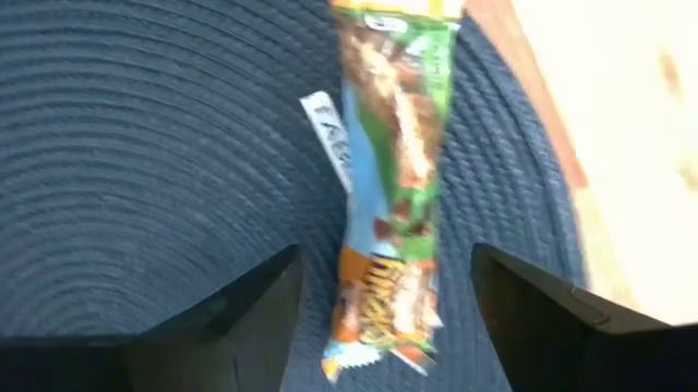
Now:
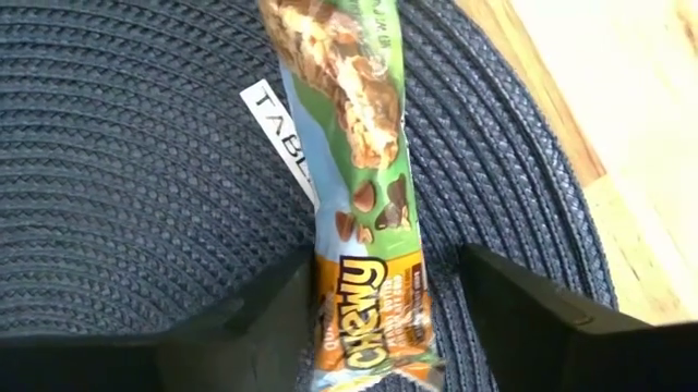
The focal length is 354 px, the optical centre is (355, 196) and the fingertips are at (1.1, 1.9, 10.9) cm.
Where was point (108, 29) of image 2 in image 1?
[190, 29]
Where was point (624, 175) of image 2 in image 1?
[603, 185]
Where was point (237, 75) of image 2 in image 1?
[300, 84]
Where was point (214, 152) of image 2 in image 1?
[272, 148]
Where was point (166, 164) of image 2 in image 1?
[228, 153]
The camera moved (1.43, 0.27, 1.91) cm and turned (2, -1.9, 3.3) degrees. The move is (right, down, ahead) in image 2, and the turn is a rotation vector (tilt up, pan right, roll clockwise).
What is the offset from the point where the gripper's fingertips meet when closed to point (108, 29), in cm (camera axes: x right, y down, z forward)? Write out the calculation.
Match in image 1: (190, 29)
Lens distortion: small
Corrected for the turn = (190, 29) rotated by (-2, 1.9, -3.3) degrees = (198, 55)
Parallax in x = 198 − 108 = 90 px
Pixels from centre = 198 − 355 = -157 px
Depth = (focal length × move right − pixels from centre × move ahead) ÷ parallax = (354 × 1.43 − (-157) × 1.91) ÷ 90 = (506.22 − (-299.87)) ÷ 90 = 806.09 ÷ 90 = 9.0 cm
Right of the camera ≈ -6.4 cm
Down from the camera ≈ -4.3 cm
Offset = (right, down, depth) − fingertips = (-6.4, -4.3, 9.0) − (1.1, 1.9, 10.9) = (-7.5, -6.2, -1.9) cm
Between the fingers? no
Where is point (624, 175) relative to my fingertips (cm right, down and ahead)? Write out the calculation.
Match in image 1: (603, 185)
Lens distortion: small
Corrected for the turn = (603, 185) rotated by (-2, 1.9, -3.3) degrees = (620, 182)
Parallax in y = 182 − 175 = 7 px, too small to triangulate
Depth by eye ≈ 9.9 cm
Right of the camera = (x − centre x) × depth ÷ focal length = (624 − 355) × 9.9 ÷ 354 = 7.5 cm
Down from the camera = (y − centre y) × depth ÷ focal length = (175 − 196) × 9.9 ÷ 354 = -0.6 cm
Offset = (right, down, depth) − fingertips = (7.5, -0.6, 9.9) − (1.1, 1.9, 10.9) = (6.4, -2.5, -1.0) cm
Between the fingers? no
